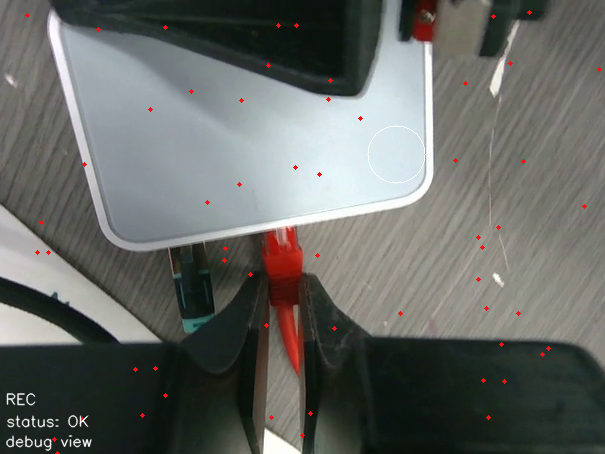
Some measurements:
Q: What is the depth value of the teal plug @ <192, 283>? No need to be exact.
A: 5 inches
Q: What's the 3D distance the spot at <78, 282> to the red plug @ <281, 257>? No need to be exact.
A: 3 inches
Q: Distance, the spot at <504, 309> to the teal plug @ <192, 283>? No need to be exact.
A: 5 inches
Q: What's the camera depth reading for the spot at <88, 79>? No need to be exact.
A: 4 inches
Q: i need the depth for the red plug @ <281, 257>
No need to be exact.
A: 5 inches
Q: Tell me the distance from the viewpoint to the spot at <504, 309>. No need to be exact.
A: 7 inches
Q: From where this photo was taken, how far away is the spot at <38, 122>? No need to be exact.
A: 5 inches
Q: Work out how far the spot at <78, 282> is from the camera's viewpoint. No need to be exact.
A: 5 inches
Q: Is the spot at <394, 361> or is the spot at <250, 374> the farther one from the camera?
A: the spot at <250, 374>
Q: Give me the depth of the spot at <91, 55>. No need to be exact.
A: 4 inches
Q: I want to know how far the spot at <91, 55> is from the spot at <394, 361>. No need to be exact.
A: 4 inches
